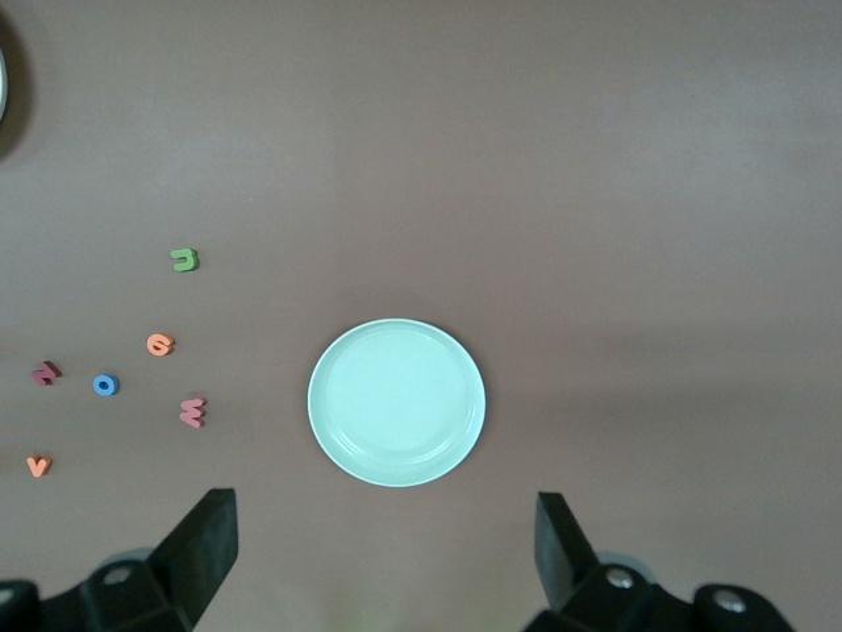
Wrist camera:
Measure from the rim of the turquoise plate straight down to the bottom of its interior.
0.8 in.
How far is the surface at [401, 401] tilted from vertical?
90°.
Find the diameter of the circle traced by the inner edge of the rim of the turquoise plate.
7.4 in.
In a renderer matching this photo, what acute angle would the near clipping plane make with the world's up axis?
80°.
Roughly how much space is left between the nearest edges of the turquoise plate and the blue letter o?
9.0 in.
